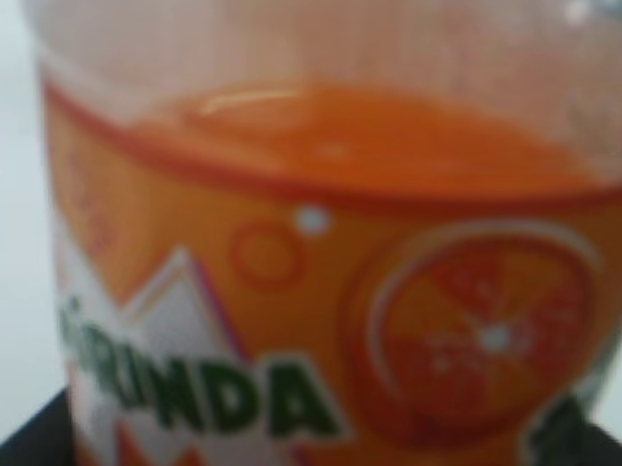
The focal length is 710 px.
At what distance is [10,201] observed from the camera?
333 mm

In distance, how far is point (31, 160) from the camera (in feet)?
1.191

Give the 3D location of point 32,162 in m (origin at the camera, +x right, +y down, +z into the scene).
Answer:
(-0.143, -0.036, 0.363)

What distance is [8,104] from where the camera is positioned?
418 mm

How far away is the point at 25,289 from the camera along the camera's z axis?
283mm

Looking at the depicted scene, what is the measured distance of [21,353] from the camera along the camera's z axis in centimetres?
25.4

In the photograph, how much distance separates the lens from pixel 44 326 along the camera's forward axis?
0.873 ft

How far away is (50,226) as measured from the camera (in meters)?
0.316

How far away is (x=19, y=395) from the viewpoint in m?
0.239

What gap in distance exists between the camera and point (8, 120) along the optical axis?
15.75 inches
